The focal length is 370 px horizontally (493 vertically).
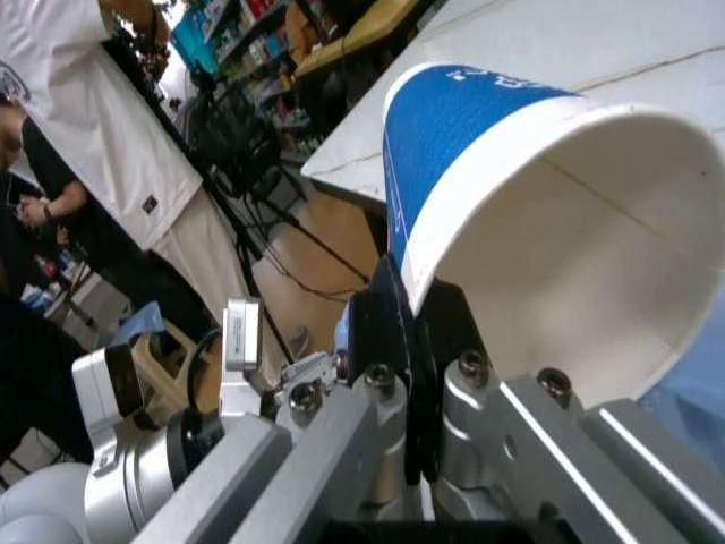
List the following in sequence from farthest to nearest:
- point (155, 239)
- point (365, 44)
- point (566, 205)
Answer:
point (365, 44) → point (155, 239) → point (566, 205)

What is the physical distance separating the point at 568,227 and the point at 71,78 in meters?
1.353

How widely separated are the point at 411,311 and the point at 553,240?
92 mm

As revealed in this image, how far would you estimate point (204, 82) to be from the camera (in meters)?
3.502

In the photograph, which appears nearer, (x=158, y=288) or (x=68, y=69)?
(x=68, y=69)

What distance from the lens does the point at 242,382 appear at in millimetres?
270

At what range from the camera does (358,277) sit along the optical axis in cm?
195.5

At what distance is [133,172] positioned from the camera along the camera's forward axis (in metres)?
1.179

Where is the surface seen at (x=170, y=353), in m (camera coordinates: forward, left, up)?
(2.204, 1.142, -0.366)

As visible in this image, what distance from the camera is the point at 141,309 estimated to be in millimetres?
2143

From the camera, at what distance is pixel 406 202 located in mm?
129

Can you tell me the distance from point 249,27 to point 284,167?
879 millimetres

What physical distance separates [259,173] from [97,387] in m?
3.003

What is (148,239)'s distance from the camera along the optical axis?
123.5cm

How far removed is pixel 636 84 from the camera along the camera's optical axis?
0.362 meters

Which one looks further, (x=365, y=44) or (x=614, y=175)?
(x=365, y=44)

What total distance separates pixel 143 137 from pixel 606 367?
1.349m

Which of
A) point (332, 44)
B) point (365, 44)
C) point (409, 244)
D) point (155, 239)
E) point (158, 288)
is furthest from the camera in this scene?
point (158, 288)

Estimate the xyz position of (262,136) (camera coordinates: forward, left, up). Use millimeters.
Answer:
(3247, 862, 902)

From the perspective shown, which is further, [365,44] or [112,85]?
[365,44]

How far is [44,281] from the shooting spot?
2.345m

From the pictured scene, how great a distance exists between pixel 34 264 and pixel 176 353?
3.290 ft

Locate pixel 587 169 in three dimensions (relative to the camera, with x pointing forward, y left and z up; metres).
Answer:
(0.142, -0.089, 0.030)
